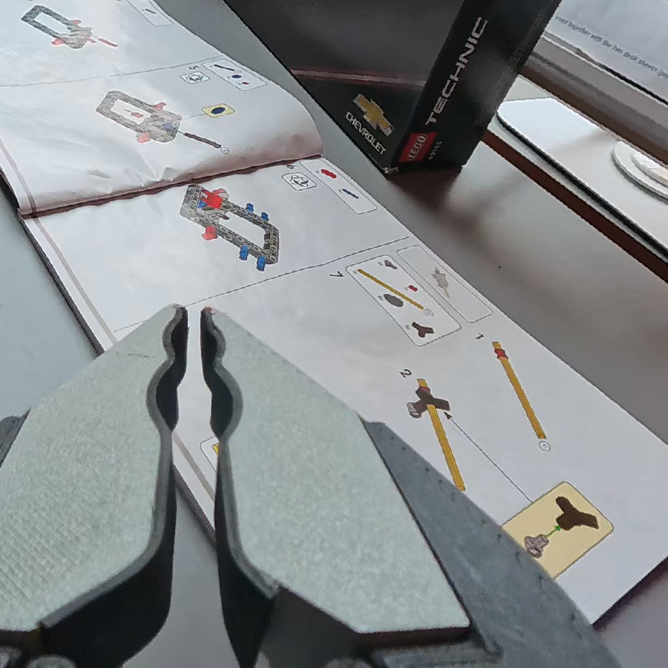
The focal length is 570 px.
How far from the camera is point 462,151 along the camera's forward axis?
409 millimetres

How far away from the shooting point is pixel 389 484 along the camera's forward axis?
8.7cm

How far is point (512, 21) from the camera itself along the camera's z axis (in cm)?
34.5

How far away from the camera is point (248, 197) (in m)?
0.316

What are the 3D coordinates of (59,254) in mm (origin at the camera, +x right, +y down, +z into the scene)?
(-128, -37, 243)

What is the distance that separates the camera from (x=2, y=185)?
26.6 cm

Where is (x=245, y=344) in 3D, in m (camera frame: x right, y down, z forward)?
(-0.019, 0.002, 0.116)

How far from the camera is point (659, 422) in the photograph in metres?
0.305

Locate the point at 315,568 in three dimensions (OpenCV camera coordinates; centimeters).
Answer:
(-0.3, 2.9, 7.1)

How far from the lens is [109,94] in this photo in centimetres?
34.8

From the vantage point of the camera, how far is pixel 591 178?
458 millimetres

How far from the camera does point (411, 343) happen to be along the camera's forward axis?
281 mm
